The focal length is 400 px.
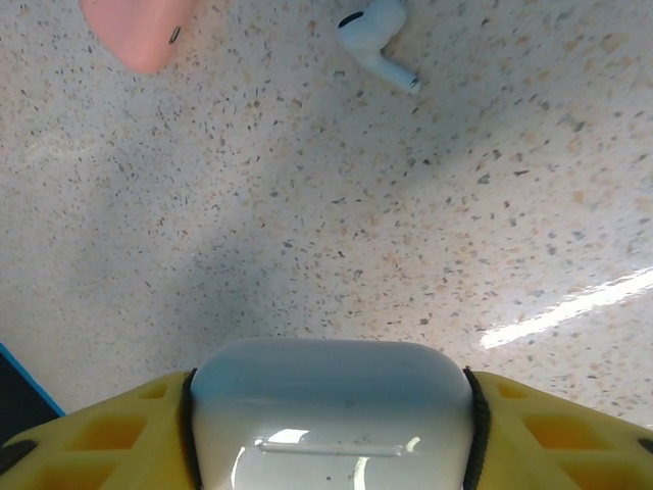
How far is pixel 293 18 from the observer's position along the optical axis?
0.146m

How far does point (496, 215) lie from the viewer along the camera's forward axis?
5.66 inches

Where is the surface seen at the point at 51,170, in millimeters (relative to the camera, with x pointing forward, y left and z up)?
(274, 192, 54)

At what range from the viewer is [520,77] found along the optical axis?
121 mm

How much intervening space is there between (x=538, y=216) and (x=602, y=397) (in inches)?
3.15

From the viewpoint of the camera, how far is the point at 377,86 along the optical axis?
0.470 ft

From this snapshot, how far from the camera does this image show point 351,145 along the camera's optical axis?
15.8 centimetres

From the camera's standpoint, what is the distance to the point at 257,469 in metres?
0.073

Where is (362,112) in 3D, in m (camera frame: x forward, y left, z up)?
(0.150, -0.013, 0.051)

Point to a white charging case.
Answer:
(332,408)

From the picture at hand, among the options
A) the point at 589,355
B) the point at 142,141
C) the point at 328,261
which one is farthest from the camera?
the point at 142,141

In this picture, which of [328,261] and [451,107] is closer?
[451,107]

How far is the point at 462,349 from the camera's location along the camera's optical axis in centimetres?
17.7

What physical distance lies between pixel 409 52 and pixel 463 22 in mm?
19

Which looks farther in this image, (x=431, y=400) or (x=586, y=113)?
(x=586, y=113)

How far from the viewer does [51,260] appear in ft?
1.109

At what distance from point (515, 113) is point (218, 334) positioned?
0.216 metres

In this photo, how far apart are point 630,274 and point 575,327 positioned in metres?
0.028
